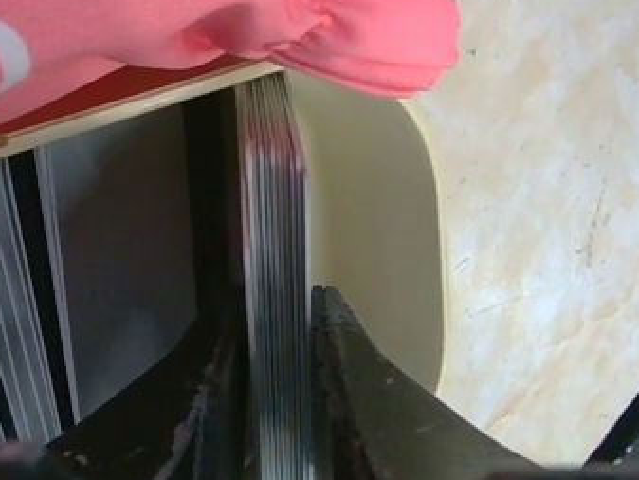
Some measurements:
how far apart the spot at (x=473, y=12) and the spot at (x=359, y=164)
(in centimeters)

8

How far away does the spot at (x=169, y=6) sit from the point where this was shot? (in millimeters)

77

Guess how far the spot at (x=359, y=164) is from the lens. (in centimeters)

17

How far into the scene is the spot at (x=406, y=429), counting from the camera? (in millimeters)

86

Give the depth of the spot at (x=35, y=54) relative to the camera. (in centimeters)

7

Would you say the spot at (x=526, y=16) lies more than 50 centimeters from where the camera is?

no

